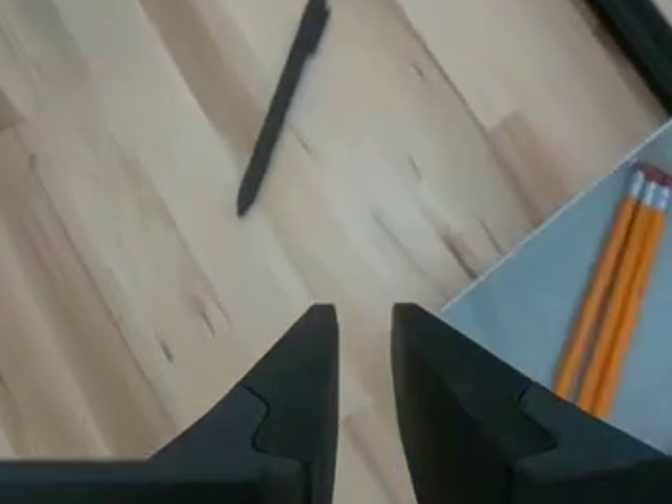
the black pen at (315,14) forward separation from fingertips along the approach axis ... 0.287 m
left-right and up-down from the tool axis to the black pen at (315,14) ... left 0.004 m / up 0.036 m
